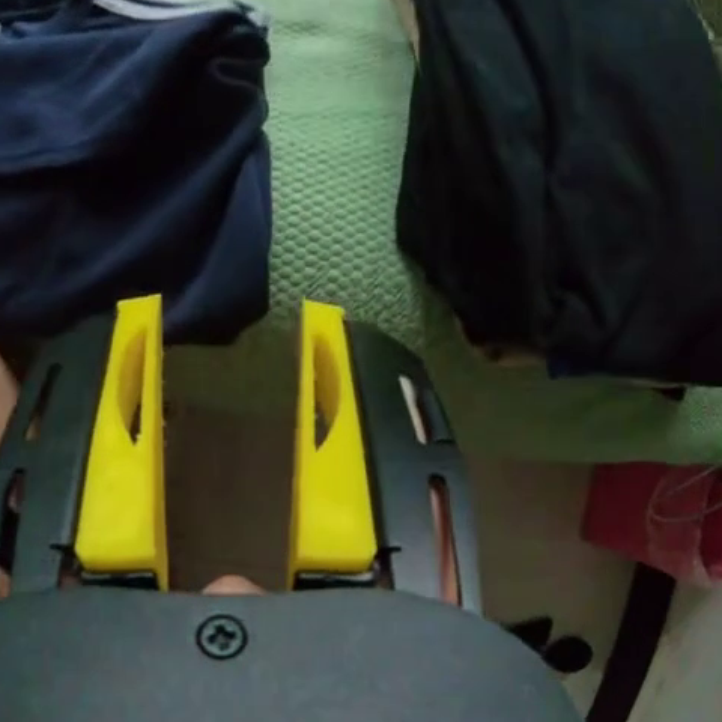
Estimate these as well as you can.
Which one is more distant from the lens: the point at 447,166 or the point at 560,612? point at 560,612
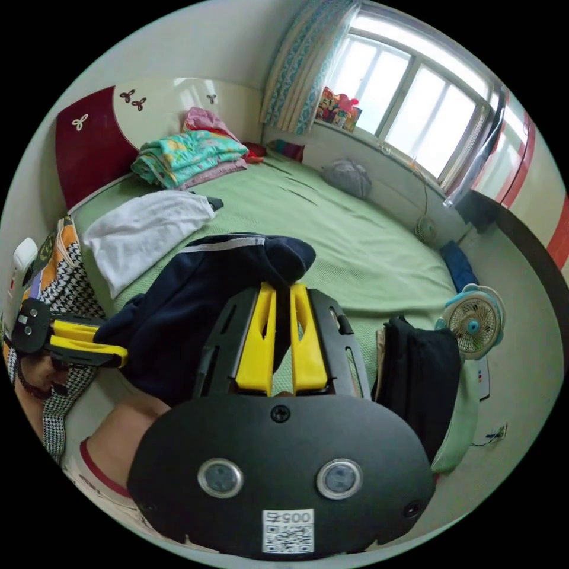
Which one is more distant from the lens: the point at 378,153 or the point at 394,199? point at 394,199
